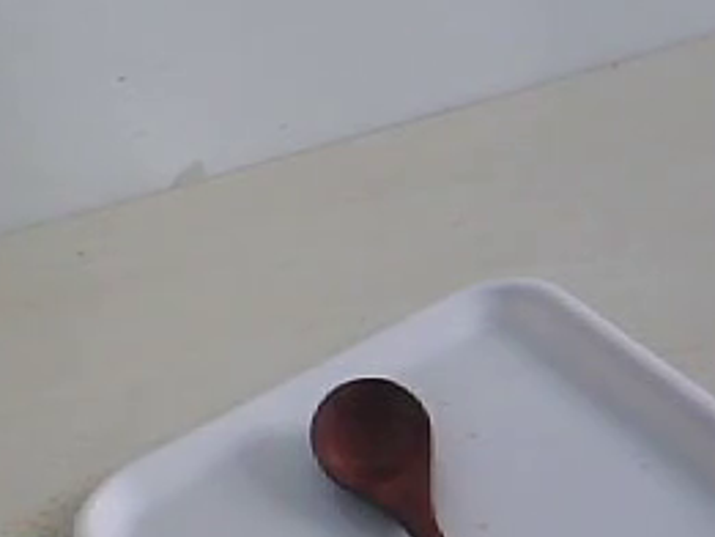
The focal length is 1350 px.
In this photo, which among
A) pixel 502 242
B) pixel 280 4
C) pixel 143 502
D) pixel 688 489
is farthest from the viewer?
pixel 280 4

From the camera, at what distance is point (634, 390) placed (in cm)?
45.0

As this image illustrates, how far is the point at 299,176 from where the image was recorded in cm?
68.0

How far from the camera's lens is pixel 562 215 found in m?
0.567

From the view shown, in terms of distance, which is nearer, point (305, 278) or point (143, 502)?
point (143, 502)

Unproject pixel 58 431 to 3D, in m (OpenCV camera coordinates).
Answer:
(-0.123, 0.067, 0.548)

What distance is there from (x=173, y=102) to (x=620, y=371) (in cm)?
31.6

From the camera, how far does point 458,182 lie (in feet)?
2.036

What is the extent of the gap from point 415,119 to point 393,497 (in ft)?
0.990

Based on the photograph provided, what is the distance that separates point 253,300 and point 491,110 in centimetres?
16.6

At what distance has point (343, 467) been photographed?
17.55 inches

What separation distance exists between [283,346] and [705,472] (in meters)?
0.192

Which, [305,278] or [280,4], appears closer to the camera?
[305,278]

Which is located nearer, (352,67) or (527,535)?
(527,535)

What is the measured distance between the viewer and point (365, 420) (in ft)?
1.496

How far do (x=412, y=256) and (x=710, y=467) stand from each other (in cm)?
19.5

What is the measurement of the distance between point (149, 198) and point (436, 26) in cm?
17.7

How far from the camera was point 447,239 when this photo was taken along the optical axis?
579mm

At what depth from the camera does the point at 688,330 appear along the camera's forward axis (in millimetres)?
476

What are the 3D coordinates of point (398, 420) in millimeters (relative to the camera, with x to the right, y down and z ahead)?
(14, 51, 452)

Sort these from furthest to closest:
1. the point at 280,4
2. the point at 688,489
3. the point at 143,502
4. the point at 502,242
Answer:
the point at 280,4
the point at 502,242
the point at 143,502
the point at 688,489

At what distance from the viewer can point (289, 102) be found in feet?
2.253

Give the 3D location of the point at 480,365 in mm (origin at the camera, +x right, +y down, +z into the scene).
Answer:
(44, 35, 494)
